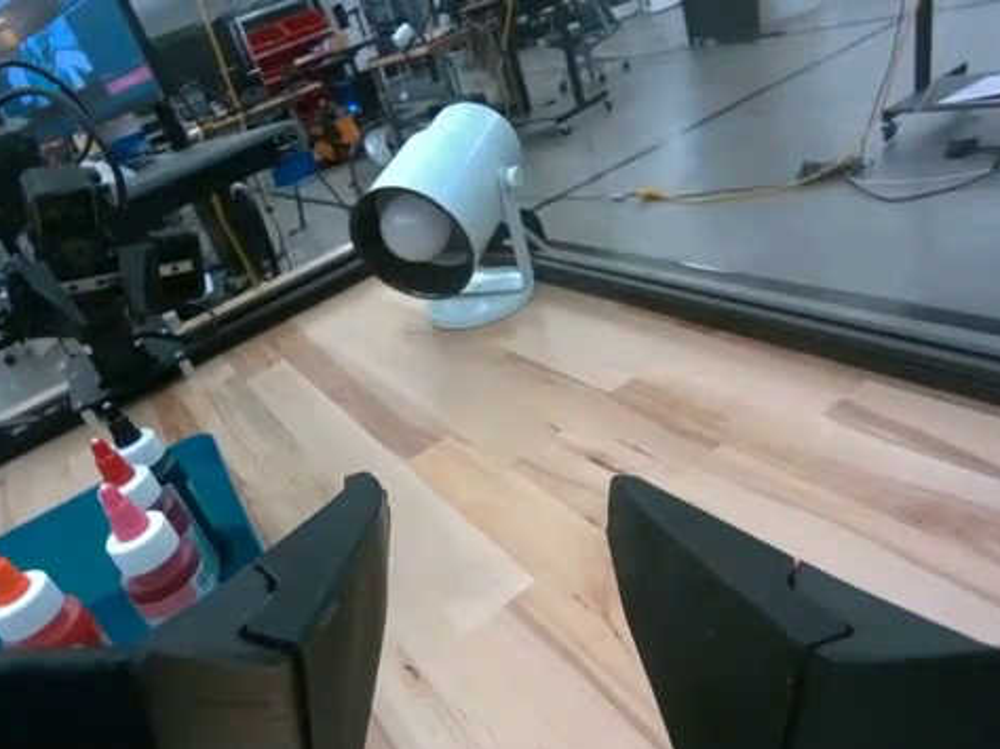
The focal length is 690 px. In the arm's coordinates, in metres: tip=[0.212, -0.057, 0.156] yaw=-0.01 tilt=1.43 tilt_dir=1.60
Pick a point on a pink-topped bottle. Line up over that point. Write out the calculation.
Pink-topped bottle: at (167, 581)
Going straight down, the gripper lands: below the image
Error right in the image ≈ -0.162 m
Error up in the image ≈ 0.130 m
Image right, in the arm's axes = (cos(yaw), sin(yaw)) = (cos(-0.01), sin(-0.01)) = (1.000, -0.010)
Image up, in the arm's axes = (-sin(yaw), cos(yaw)) = (0.010, 1.000)
Move = error right × image right + error up × image up = -0.162 × (1.000, -0.010) + 0.130 × (0.010, 1.000) = (-0.161, 0.132) m
Target = tip + move = (0.212, -0.057) + (-0.161, 0.132) = (0.051, 0.075) m
Distance to move = √((-0.161)² + 0.132²) = 0.208 m
Lined up already (within 0.02 m)? 0.208 ≥ 0.02, so no
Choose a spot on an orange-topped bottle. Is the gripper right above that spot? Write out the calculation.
Orange-topped bottle: at (36, 619)
Going straight down, the gripper lands: below the image
Error right in the image ≈ -0.205 m
Error up in the image ≈ 0.107 m
Image right, in the arm's axes = (cos(yaw), sin(yaw)) = (cos(-0.01), sin(-0.01)) = (1.000, -0.010)
Image up, in the arm's axes = (-sin(yaw), cos(yaw)) = (0.010, 1.000)
Move = error right × image right + error up × image up = -0.205 × (1.000, -0.010) + 0.107 × (0.010, 1.000) = (-0.204, 0.109) m
Target = tip + move = (0.212, -0.057) + (-0.204, 0.109) = (0.008, 0.052) m
Distance to move = √((-0.204)² + 0.109²) = 0.231 m
Lined up (within 0.02 m)? 0.231 ≥ 0.02, so no
